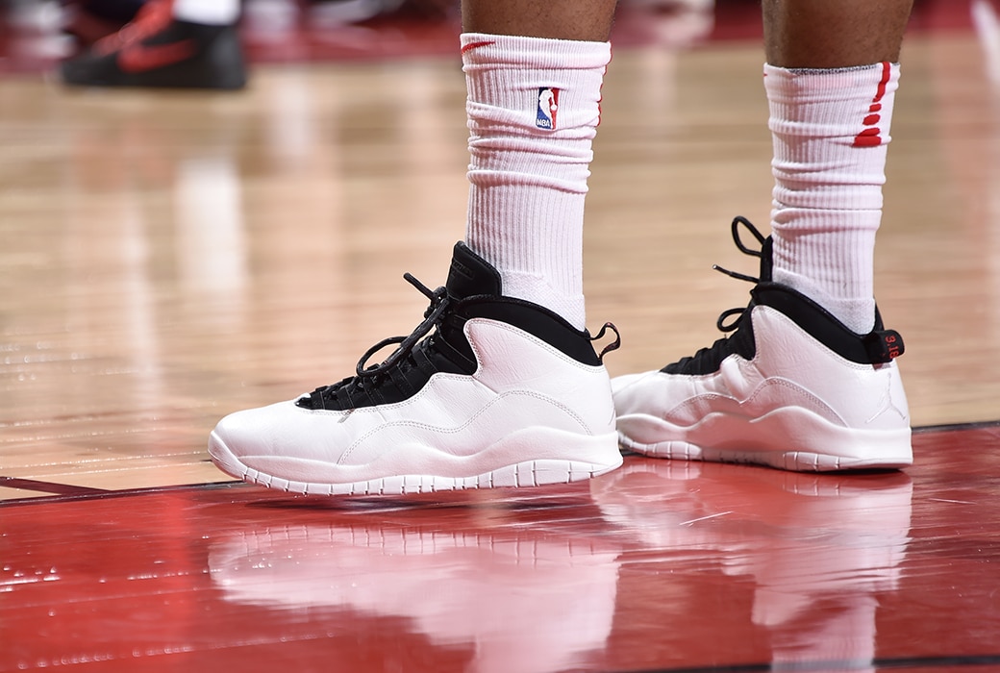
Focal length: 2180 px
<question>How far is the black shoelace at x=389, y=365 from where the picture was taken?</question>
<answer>68.9in</answer>
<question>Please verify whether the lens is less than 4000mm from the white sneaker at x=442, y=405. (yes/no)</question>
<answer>Yes</answer>
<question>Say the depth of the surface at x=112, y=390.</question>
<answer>82.6in</answer>
